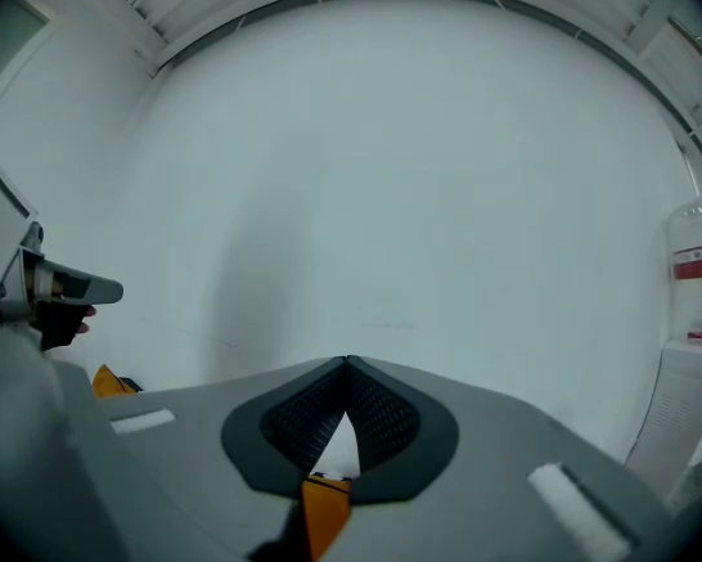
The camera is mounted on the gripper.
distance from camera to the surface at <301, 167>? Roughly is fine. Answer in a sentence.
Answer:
Along the camera's viewing axis, the surface at <301, 167> is 39 centimeters out.
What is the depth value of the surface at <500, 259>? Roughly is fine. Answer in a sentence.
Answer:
The camera's distance to the surface at <500, 259> comes out to 32 centimeters.
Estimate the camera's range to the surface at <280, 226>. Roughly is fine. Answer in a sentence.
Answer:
Measured from the camera, the surface at <280, 226> is 40 centimeters away.
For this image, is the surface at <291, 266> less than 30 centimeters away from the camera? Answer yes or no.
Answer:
No
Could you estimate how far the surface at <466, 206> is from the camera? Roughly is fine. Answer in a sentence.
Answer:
Seen from the camera, the surface at <466, 206> lies at a depth of 33 centimeters.
